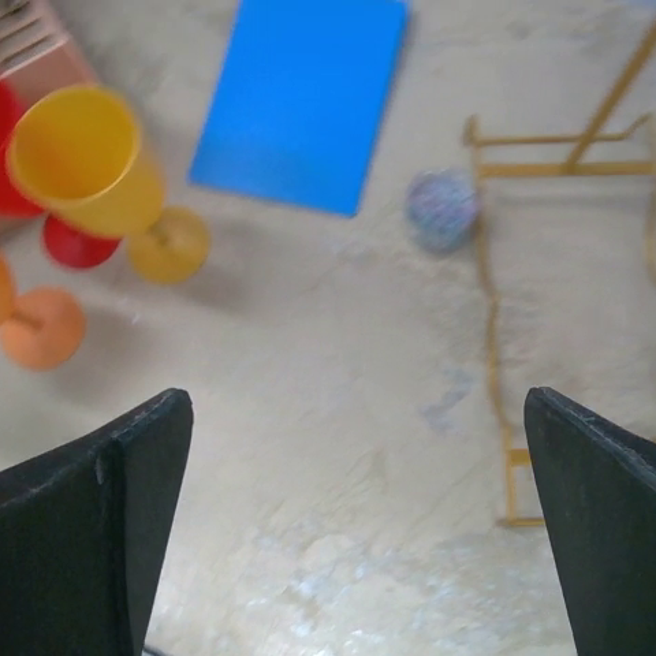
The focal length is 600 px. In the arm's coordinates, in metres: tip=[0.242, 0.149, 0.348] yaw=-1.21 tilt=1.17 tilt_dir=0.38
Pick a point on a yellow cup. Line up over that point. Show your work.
Yellow cup: at (85, 170)
Spot straight below the gripper: (373, 471)
Error right in the picture ≈ -0.207 m
Error up in the picture ≈ 0.205 m
Picture right, in the arm's axes = (cos(yaw), sin(yaw)) = (cos(-1.21), sin(-1.21)) = (0.353, -0.936)
Picture up, in the arm's axes = (-sin(yaw), cos(yaw)) = (0.936, 0.353)
Move = error right × picture right + error up × picture up = -0.207 × (0.353, -0.936) + 0.205 × (0.936, 0.353) = (0.119, 0.266) m
Goal = tip + move = (0.242, 0.149) + (0.119, 0.266) = (0.361, 0.415) m
Distance to move = √(0.119² + 0.266²) = 0.291 m
Lined up already (within 0.02 m)? 0.291 ≥ 0.02, so no
